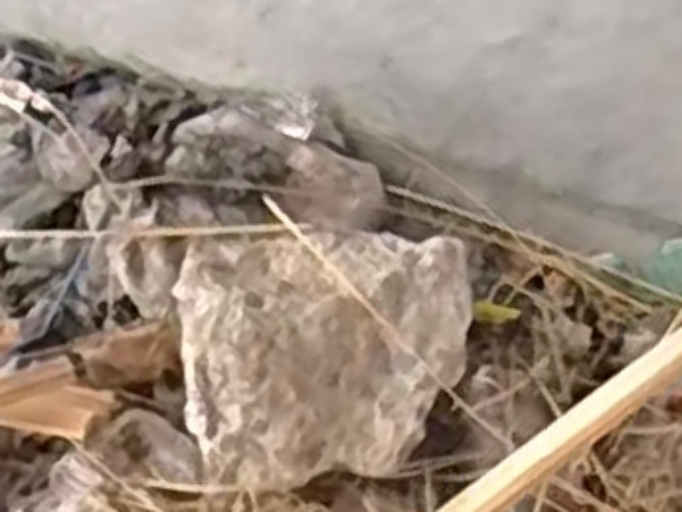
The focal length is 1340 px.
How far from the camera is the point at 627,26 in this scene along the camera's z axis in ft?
3.32

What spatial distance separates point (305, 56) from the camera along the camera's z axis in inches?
44.63

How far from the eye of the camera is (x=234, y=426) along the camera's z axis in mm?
946

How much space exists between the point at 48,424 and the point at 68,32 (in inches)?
15.25

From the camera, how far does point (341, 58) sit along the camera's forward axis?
3.699 feet

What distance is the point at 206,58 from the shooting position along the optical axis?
115.9 centimetres

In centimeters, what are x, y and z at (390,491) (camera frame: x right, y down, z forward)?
(3.6, 17.4, 98.0)

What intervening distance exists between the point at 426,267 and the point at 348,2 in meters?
0.23

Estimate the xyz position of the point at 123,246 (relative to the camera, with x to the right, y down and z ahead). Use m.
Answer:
(-0.175, -0.008, 1.078)

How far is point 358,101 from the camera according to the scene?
1146 mm

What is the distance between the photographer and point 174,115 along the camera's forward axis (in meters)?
1.18

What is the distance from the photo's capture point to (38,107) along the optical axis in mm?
1179

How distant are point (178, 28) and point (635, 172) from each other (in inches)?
15.69

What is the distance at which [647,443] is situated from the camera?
102.1 cm

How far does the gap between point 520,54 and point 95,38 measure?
0.37 meters

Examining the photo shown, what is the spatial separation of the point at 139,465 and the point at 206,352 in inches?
4.15

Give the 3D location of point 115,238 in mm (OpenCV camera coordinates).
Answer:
(-182, -14, 1081)
